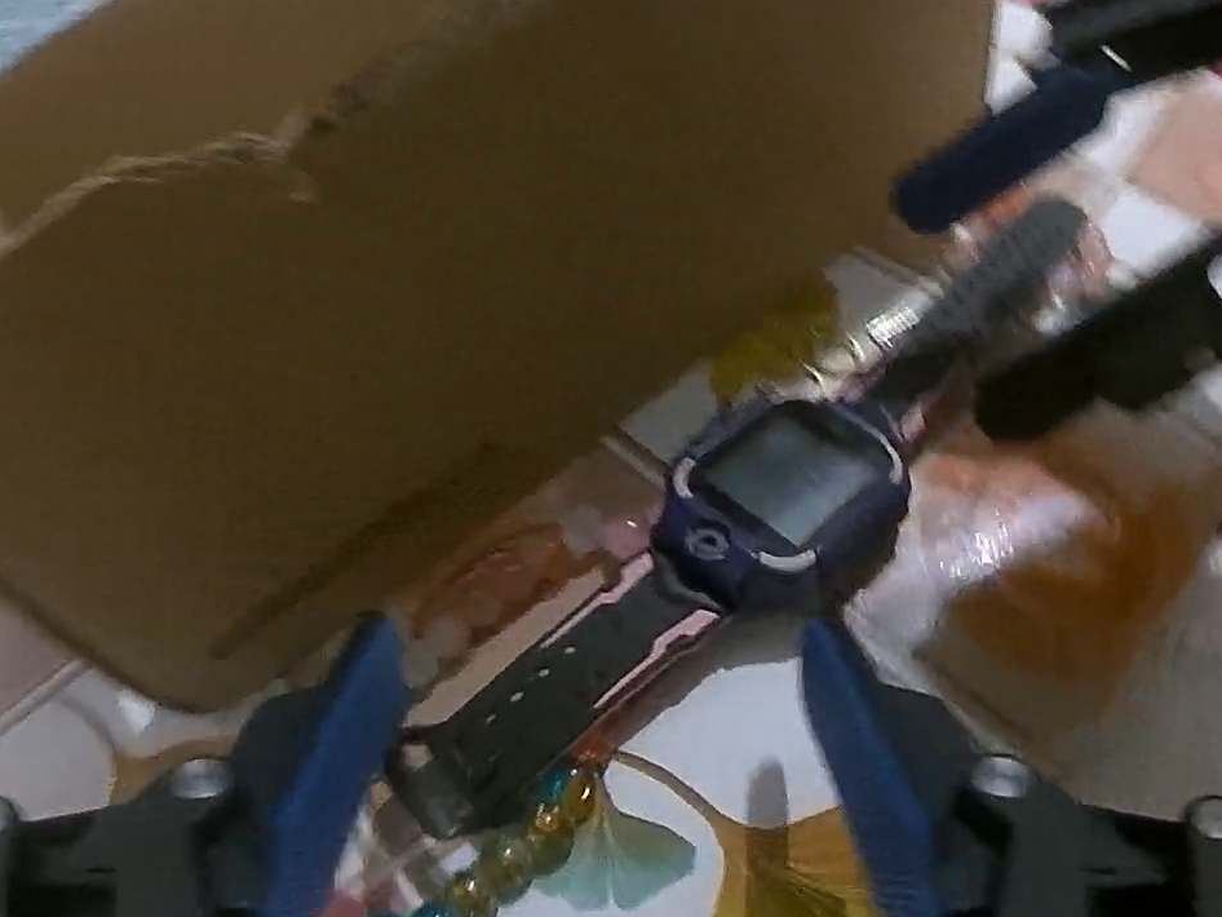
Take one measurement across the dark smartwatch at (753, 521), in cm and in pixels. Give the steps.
Actual size ≈ 3.7 cm
Edges: (683, 451), (837, 605)
Size in pixels = √((837 − 683)² + (605 − 451)²) = 218 px
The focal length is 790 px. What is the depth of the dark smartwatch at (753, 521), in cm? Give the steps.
Depth = focal length × actual size ÷ size in pixels = 790 × 3.7 ÷ 218 = 13.4 cm
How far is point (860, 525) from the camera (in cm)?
12.6
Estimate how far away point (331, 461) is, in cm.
12.7
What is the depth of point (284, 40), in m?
0.27
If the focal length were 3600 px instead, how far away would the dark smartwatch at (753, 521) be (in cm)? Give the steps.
Depth = focal length × actual size ÷ size in pixels = 3600 × 3.7 ÷ 218 = 61.1 cm
